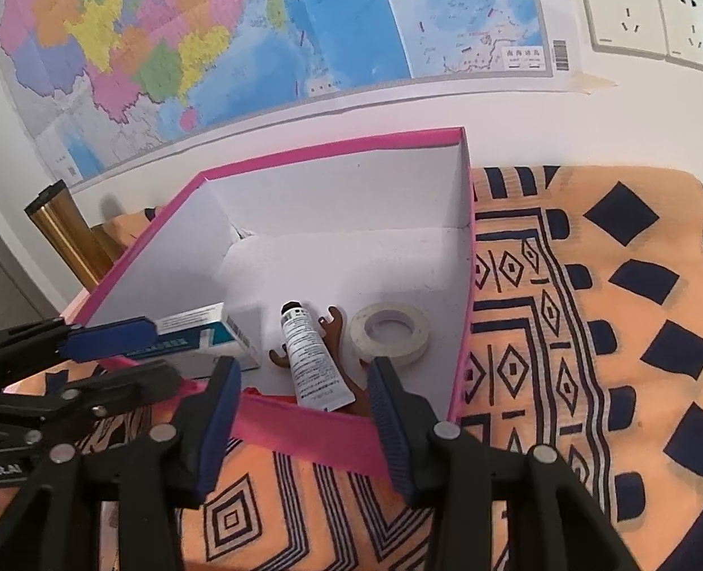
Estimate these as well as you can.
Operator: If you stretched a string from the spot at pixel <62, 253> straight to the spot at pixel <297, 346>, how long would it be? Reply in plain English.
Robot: Between the spot at pixel <62, 253> and the spot at pixel <297, 346>, the distance is 449 mm.
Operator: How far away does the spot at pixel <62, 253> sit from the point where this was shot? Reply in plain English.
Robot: The camera is separated from the spot at pixel <62, 253> by 401 mm.
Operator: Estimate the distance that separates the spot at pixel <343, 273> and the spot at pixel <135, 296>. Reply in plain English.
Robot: A string stretched from the spot at pixel <343, 273> to the spot at pixel <135, 296> would measure 203 mm.
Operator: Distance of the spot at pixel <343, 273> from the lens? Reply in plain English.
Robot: The range from the camera to the spot at pixel <343, 273> is 330 mm.
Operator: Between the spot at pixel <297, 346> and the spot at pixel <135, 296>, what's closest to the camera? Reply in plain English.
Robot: Comparing how far the spot at pixel <297, 346> and the spot at pixel <135, 296> are from the camera, the nearer is the spot at pixel <297, 346>.
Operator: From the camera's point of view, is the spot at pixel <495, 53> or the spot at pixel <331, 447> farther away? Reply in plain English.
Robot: Of the spot at pixel <331, 447> and the spot at pixel <495, 53>, the more remote from the camera is the spot at pixel <495, 53>.
